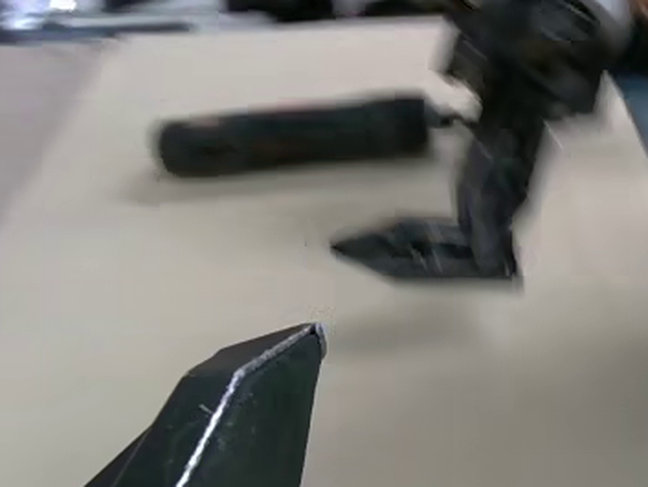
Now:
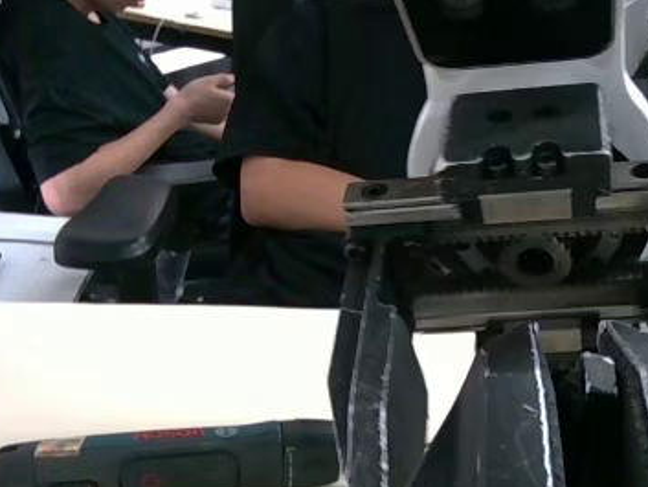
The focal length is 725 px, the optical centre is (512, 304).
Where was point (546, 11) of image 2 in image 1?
moved
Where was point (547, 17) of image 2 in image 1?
moved
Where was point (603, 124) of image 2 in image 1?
moved
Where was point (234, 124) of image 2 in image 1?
out of view
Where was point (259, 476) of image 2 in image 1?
[363, 141]
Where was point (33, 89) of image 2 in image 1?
out of view
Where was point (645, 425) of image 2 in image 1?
on the gripper
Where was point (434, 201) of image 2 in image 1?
moved
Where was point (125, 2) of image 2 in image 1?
out of view
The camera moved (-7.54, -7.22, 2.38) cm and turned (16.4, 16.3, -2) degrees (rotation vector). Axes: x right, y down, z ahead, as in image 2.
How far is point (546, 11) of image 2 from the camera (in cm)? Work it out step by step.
In image 1: it moved, so can't triangulate
Depth by eye ≈ 13.4 cm
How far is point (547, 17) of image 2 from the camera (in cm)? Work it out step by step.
In image 1: it moved, so can't triangulate
Depth by eye ≈ 13.5 cm
